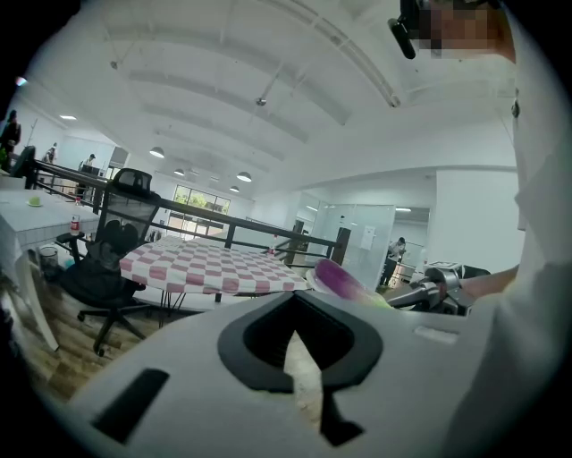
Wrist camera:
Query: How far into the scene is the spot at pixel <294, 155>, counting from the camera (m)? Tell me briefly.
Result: Maybe 4.33 m.
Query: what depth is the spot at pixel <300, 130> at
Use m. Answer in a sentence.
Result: I'd say 3.60 m.
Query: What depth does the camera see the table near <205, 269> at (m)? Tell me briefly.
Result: Somewhere near 0.68 m.
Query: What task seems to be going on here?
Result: A gripper seems to be held close over a pale surface, perhaps to pick something up, though the exact task isn't clear.
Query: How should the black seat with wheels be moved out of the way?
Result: Roll it slowly on its wheels.
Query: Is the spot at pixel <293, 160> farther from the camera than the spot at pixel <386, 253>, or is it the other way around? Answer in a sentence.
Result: It would be the spot at pixel <293, 160>.
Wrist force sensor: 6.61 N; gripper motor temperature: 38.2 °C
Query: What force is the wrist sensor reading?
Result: 6.61 N
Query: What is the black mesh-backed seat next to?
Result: It is next to the table with the checked cloth.
